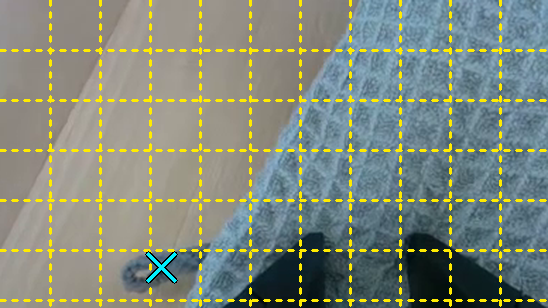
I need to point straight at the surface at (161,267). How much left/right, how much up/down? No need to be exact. left 5 cm; down 0 cm
